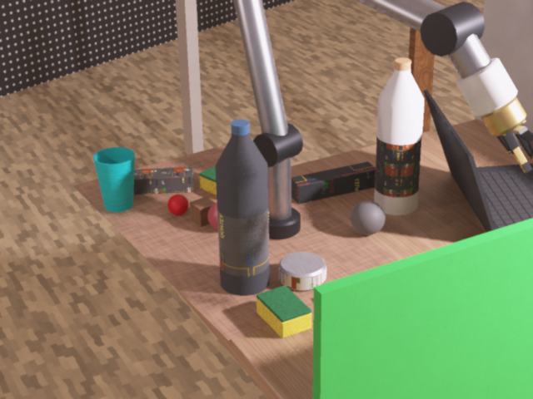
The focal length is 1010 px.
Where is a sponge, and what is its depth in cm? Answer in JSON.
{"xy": [284, 311], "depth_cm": 166.2}
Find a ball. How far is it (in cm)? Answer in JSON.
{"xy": [367, 218], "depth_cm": 191.4}
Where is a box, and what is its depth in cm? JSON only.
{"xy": [163, 180], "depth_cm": 211.0}
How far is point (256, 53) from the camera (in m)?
1.818
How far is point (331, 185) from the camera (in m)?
2.085
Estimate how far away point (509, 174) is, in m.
2.151
